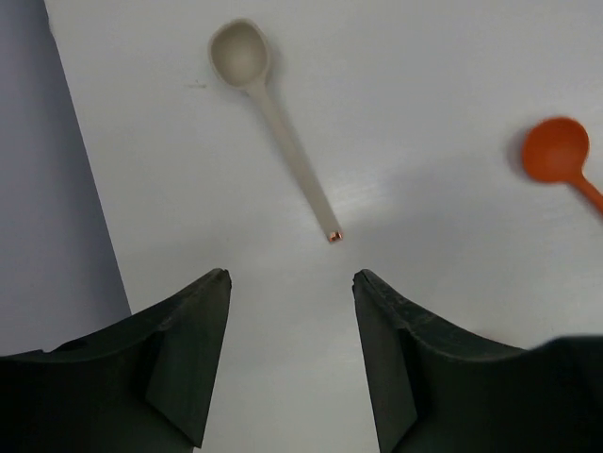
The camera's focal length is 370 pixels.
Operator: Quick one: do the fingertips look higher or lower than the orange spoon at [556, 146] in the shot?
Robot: lower
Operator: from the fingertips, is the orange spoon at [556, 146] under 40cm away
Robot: yes
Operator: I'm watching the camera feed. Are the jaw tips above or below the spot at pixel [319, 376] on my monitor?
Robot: above
